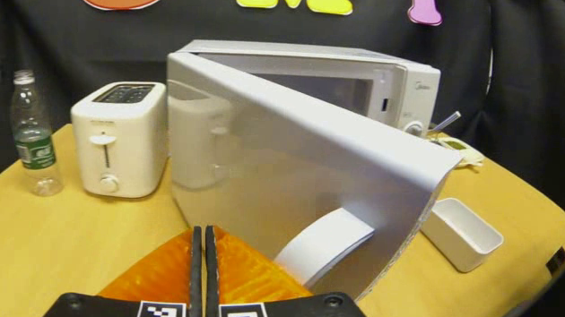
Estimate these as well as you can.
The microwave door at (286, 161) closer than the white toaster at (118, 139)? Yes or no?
yes
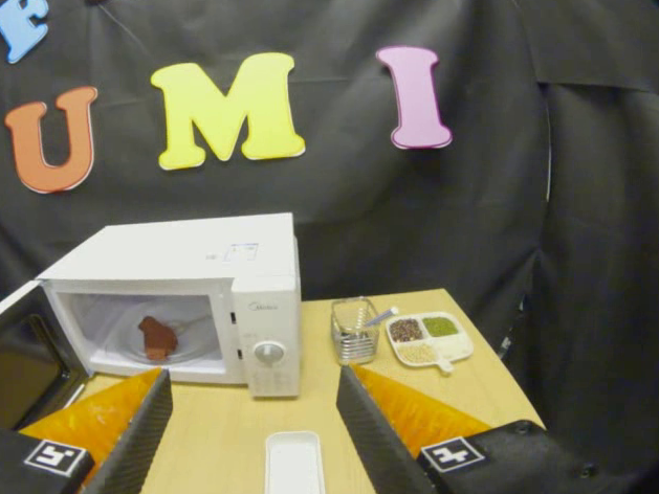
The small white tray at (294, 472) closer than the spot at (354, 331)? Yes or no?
yes
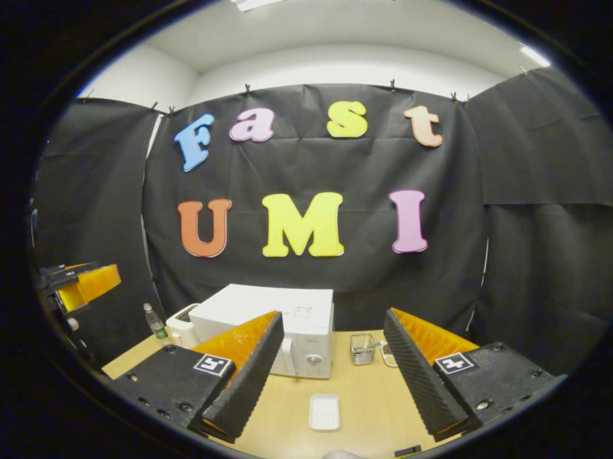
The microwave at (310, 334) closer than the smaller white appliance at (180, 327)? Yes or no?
yes
